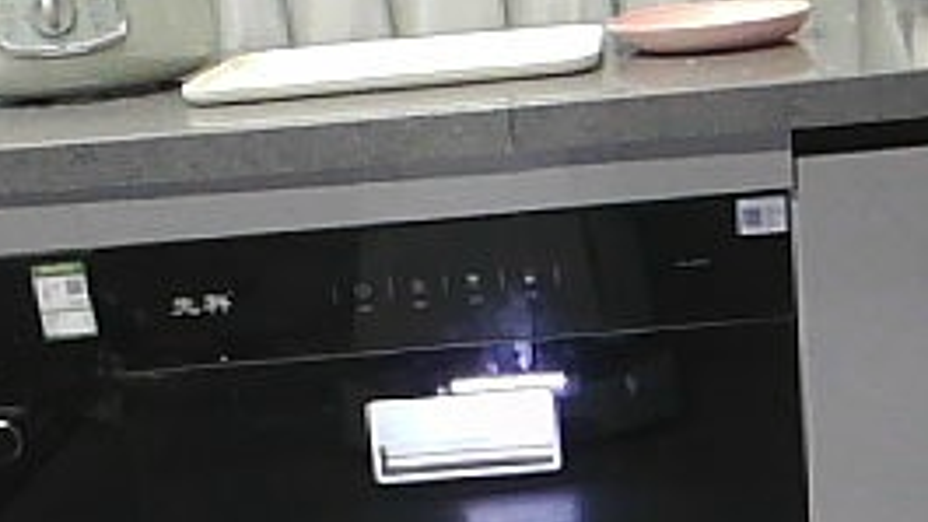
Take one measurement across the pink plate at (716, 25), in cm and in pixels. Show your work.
True span ~ 17.8 cm
Edge pixels: (611, 34), (803, 18)
Apparent span = sqrt((803 - 611)**2 + (34 - 18)**2) = 193 px
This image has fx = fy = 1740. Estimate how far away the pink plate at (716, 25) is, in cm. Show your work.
Distance from the camera = focal length * true span / apparent span = 1740 * 17.8 / 193 = 160.5 cm
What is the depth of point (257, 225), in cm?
144.5
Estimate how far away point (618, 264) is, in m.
1.46
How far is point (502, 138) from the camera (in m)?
1.41
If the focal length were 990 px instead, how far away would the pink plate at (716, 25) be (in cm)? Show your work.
Distance from the camera = focal length * true span / apparent span = 990 * 17.8 / 193 = 91.3 cm
